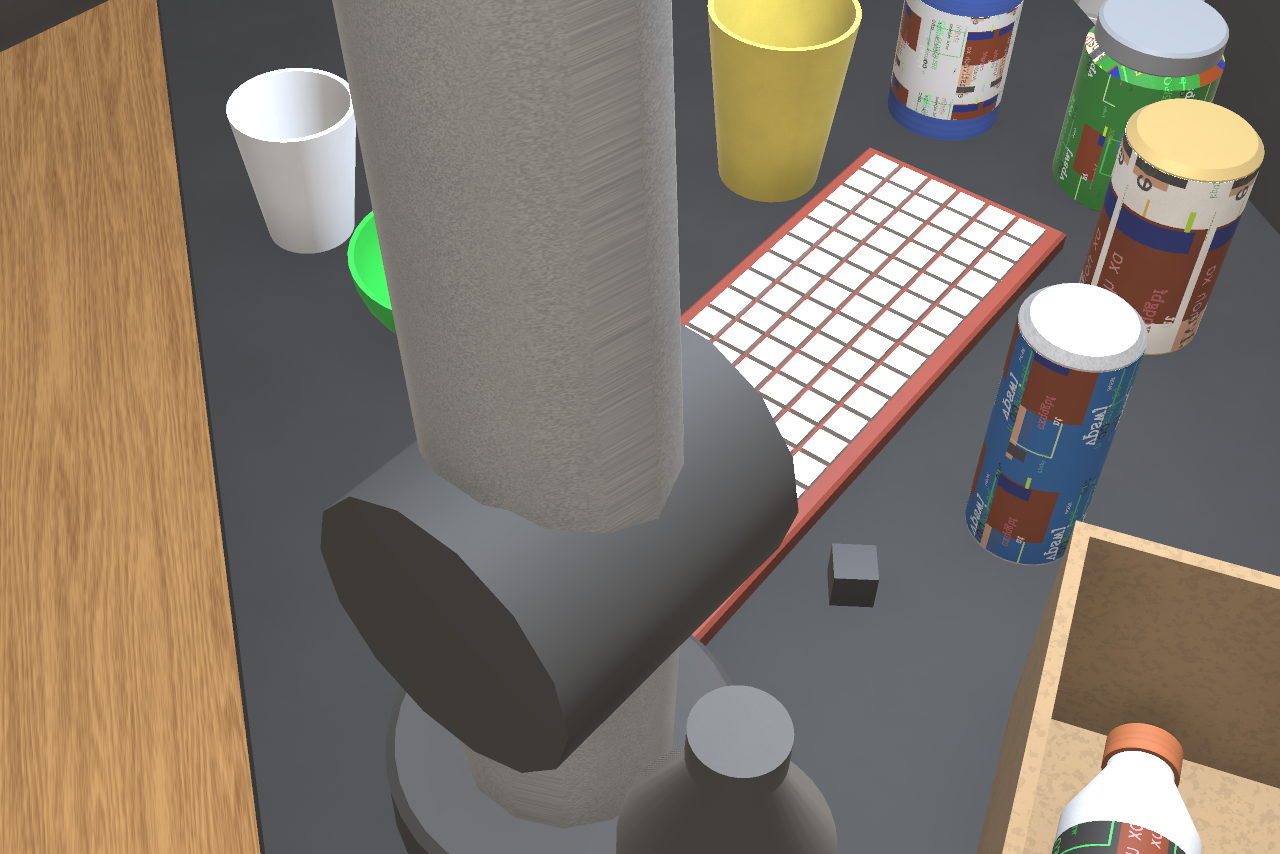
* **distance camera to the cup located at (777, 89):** 0.833 m
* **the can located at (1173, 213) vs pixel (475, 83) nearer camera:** pixel (475, 83)
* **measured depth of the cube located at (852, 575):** 0.686 m
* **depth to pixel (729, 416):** 0.497 m
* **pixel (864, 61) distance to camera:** 1.005 m
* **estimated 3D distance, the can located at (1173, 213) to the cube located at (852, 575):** 0.244 m
